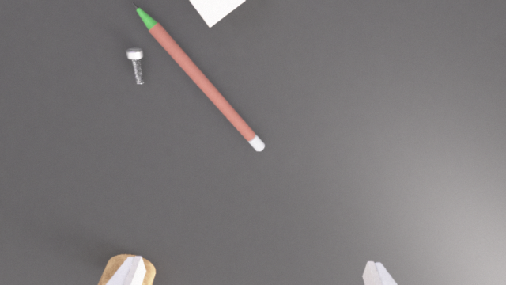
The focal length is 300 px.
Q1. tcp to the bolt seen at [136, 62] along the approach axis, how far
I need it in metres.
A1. 0.114 m

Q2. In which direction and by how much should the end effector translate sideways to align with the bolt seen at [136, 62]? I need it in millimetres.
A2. 76 mm to the left

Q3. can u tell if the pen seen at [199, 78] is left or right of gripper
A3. left

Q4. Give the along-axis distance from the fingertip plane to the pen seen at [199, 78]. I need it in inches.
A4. 4.5 in

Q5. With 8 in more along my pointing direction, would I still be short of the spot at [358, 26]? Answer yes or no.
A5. no

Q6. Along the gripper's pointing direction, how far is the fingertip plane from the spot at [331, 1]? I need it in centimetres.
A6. 12.0 cm

